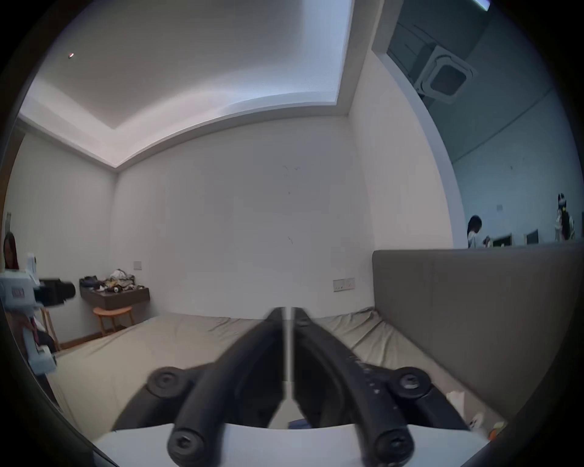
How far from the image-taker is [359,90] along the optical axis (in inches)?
40.58

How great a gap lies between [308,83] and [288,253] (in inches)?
68.33

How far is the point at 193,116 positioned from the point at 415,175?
2209 millimetres

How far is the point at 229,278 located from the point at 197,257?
1.185ft

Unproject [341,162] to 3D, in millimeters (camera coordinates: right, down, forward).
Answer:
(432, -626, 1398)

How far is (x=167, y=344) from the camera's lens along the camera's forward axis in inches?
30.60

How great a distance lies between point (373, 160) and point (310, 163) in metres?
0.53

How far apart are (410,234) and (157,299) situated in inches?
90.39

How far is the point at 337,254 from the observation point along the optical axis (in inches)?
52.35

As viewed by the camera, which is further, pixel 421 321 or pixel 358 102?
pixel 358 102

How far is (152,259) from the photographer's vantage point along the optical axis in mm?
1441

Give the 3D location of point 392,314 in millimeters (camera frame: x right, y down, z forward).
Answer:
(641, 514, 909)

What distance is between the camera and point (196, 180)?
1480 millimetres

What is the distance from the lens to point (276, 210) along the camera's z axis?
1397 mm

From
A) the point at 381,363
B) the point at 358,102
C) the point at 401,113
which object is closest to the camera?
the point at 381,363

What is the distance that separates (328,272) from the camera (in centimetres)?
132.2

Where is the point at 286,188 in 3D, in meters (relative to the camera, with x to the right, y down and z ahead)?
(-0.050, -0.379, 1.409)

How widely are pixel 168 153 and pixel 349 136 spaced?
2.00 m

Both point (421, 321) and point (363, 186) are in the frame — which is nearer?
point (421, 321)

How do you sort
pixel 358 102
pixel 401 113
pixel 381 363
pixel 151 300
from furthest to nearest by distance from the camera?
pixel 151 300, pixel 358 102, pixel 401 113, pixel 381 363

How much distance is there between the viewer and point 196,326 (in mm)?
1137

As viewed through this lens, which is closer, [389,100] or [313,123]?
[389,100]

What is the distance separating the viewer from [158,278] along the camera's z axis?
1.42 m
